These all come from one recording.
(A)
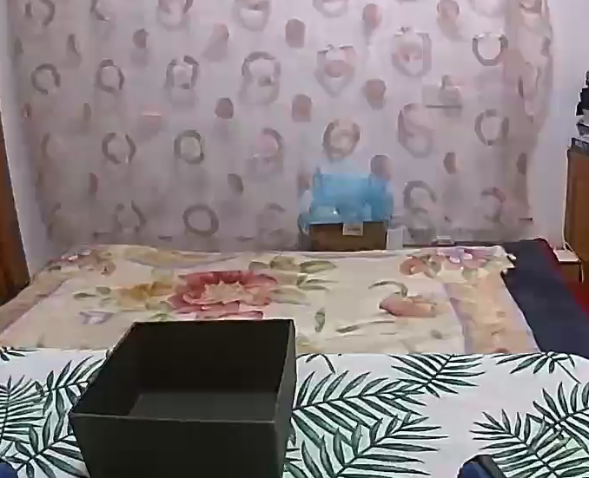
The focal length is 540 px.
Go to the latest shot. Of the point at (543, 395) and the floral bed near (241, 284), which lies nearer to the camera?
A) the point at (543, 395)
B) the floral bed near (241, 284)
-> A
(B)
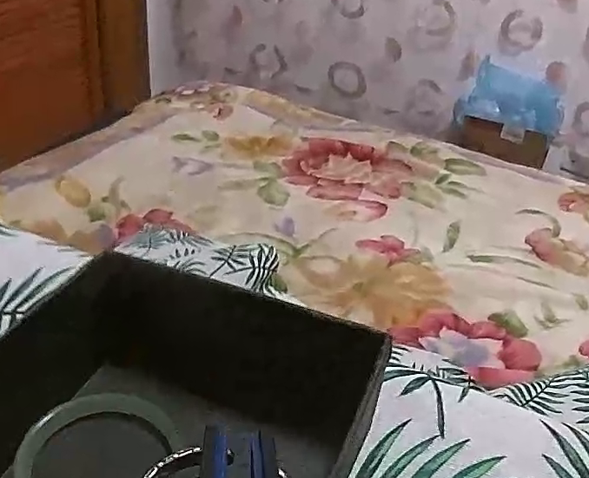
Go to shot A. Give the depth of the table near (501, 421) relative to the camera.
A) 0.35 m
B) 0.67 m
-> A
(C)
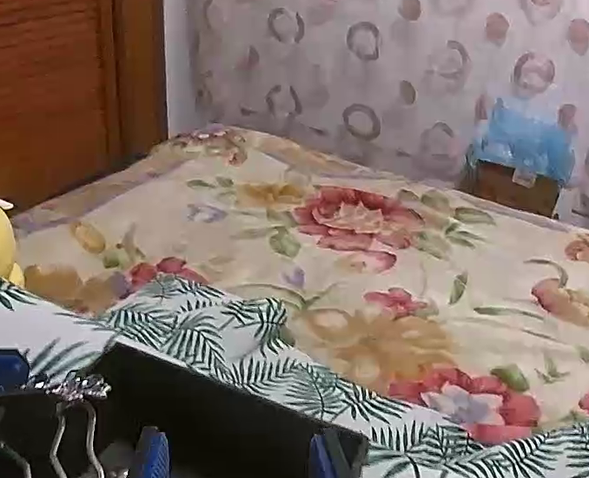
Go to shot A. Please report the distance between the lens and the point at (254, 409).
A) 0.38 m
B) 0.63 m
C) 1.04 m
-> A
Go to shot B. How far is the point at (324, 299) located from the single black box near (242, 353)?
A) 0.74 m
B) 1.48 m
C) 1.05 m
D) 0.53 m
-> D
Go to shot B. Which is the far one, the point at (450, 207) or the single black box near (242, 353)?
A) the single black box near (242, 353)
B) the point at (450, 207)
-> B
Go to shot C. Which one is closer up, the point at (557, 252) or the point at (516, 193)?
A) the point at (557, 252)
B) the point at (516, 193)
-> A
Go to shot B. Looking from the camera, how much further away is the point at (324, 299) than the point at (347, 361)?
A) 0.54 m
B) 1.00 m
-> A
